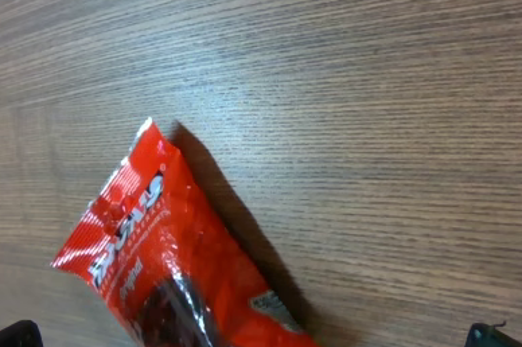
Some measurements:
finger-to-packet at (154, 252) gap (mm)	130
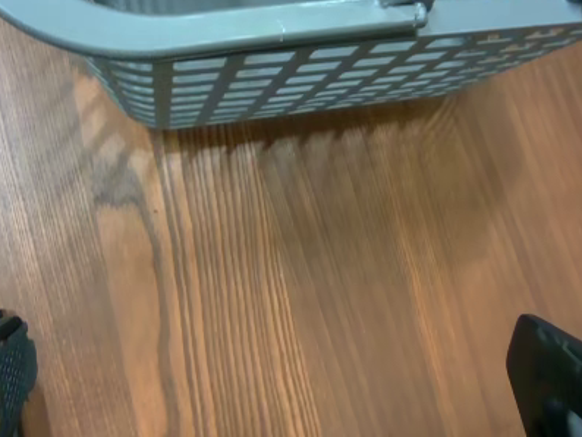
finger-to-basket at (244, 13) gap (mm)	121
